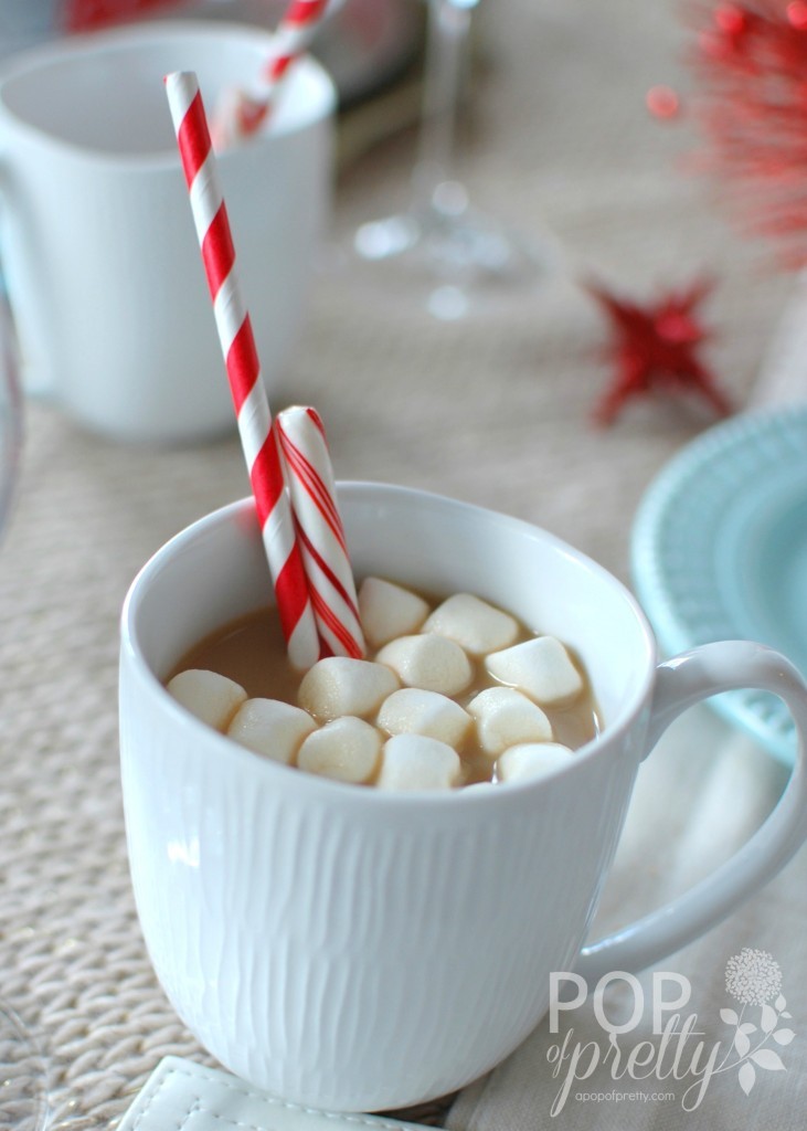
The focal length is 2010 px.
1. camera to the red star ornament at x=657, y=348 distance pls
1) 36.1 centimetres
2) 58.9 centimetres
2
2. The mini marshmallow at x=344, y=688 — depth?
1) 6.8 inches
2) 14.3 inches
2
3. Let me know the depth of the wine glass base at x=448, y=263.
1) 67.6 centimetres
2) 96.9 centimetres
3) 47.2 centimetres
1
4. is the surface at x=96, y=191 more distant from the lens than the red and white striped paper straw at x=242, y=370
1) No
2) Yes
2
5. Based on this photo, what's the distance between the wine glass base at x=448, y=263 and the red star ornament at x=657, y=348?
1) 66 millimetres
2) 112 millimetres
2
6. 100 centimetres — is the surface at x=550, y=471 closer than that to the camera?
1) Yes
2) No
1
